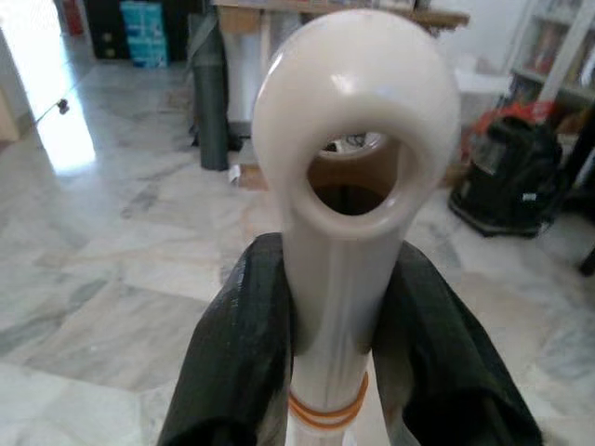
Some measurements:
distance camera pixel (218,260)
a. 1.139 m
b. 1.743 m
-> a.
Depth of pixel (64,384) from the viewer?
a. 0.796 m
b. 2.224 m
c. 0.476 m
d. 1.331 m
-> a.
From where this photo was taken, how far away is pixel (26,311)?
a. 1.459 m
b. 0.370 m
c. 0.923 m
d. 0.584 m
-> c.
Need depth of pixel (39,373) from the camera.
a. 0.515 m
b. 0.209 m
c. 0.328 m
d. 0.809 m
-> d.
